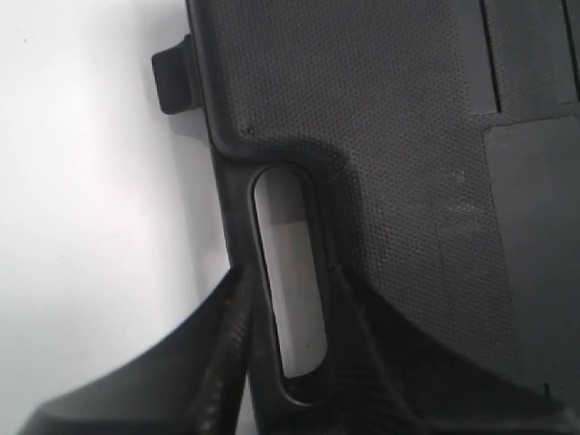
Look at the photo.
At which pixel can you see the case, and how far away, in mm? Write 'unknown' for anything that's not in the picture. (390, 136), 178 millimetres
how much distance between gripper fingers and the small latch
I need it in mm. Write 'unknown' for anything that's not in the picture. 124 millimetres
